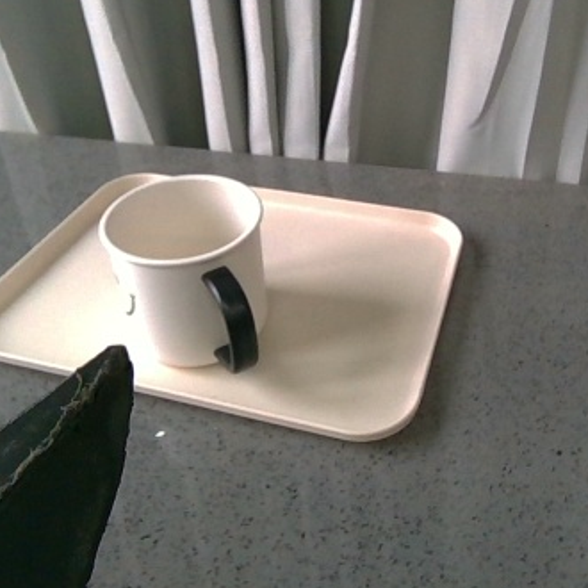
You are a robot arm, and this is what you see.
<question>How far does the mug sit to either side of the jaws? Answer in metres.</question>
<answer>For the mug: 0.133 m to the left.</answer>
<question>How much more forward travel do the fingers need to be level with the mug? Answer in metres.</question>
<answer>The mug is 0.319 m ahead.</answer>
